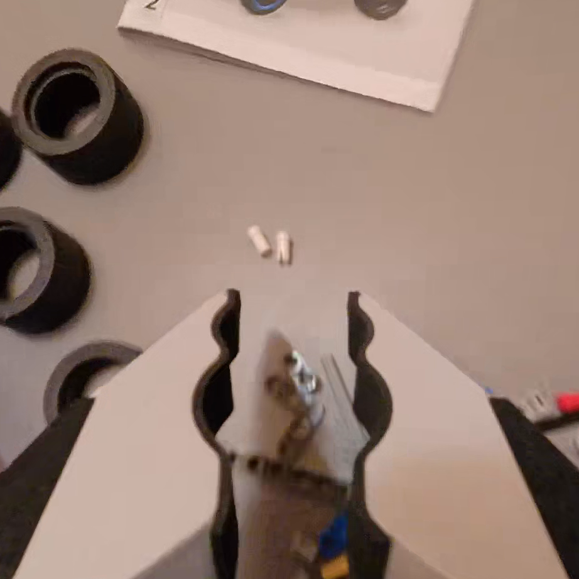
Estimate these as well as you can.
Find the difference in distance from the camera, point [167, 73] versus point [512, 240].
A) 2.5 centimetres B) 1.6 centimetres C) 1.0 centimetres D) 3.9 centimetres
D) 3.9 centimetres
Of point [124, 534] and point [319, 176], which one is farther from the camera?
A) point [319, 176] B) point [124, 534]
A) point [319, 176]
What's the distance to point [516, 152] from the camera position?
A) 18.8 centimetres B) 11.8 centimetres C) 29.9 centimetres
A) 18.8 centimetres
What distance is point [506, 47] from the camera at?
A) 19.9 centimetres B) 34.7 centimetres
A) 19.9 centimetres
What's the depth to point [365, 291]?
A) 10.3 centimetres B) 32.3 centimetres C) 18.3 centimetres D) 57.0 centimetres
C) 18.3 centimetres
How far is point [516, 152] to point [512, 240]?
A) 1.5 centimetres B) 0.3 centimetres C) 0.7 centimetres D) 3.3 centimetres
D) 3.3 centimetres
